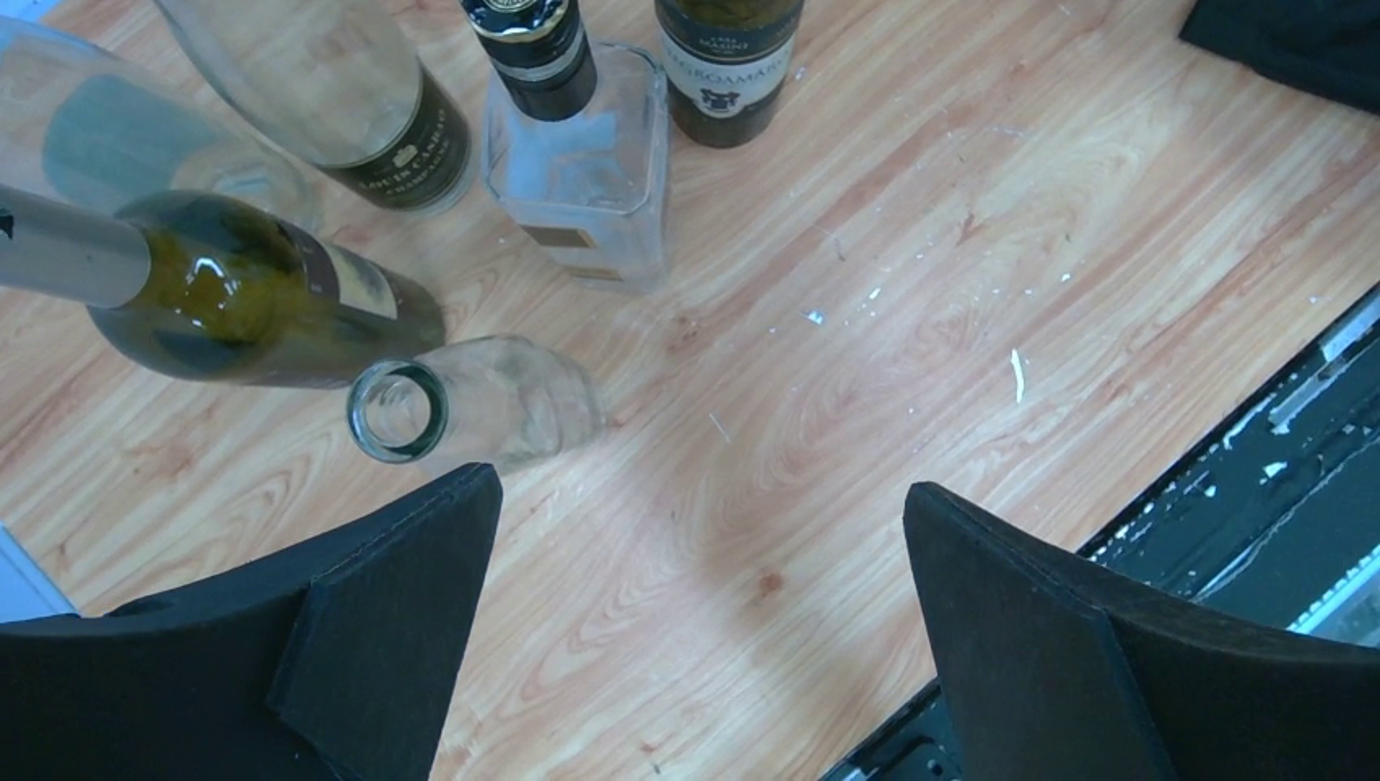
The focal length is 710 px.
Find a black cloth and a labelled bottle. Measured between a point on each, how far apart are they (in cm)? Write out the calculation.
Black cloth: at (1305, 41), depth ≈ 44.1 cm
Labelled bottle: at (227, 301), depth ≈ 25.6 cm
Difference in the image plane ≈ 58.9 cm
Depth difference = 44.1 - 25.6 = 18.5 cm
Distance = √(difference in the image plane² + depth difference²) = √(58.9² + 18.5²) = 61.7 cm
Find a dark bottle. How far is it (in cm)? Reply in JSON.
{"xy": [726, 36], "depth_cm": 31.4}
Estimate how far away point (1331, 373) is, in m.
0.455
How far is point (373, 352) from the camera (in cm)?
35.3
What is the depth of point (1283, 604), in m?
0.447
